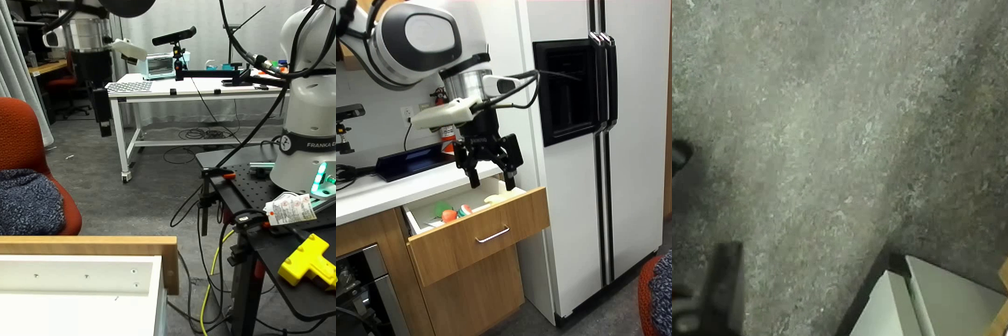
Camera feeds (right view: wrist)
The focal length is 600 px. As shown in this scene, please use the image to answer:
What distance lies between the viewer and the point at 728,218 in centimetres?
124.7

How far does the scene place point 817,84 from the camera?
1160mm

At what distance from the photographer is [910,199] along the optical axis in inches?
48.76

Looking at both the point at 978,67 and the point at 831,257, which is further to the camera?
the point at 831,257

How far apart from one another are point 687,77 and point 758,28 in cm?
16.9

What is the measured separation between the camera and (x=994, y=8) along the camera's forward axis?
3.672ft

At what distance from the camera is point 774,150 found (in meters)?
1.201

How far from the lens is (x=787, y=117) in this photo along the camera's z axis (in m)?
1.180

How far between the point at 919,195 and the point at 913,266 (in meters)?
0.143

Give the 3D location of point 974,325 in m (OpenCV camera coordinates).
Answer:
(0.233, 0.275, 1.071)

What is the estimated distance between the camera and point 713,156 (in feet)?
3.946

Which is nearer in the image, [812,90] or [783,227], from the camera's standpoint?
[812,90]

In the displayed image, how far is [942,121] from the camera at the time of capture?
1.186 m

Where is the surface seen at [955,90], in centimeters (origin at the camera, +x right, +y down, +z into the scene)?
(21.6, -14.7, 116.6)

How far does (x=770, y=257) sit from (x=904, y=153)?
0.360 metres

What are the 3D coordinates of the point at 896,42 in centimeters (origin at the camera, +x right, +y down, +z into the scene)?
(10.2, -23.2, 113.6)

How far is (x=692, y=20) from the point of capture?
1.117 metres

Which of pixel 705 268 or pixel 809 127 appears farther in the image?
pixel 705 268

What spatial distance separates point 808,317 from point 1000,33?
704 millimetres

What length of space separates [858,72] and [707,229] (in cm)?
45.4

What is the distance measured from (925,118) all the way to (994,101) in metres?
0.131
